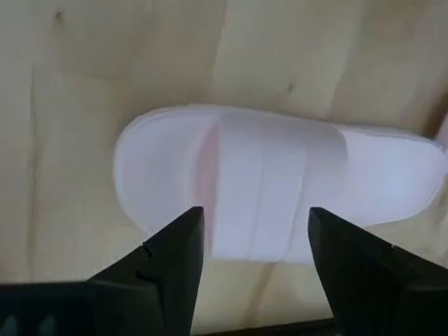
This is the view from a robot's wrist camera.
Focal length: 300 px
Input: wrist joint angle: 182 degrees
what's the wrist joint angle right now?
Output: 182 degrees
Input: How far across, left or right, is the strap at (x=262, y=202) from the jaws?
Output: right 6 mm
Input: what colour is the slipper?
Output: the slipper is white, maybe with a slight pinkish tint.
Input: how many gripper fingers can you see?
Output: there are two gripper fingers in view.
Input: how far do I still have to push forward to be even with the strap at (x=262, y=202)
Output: about 51 mm
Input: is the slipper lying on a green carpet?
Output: no, it's lying on a pale wooden surface, not a green carpet.
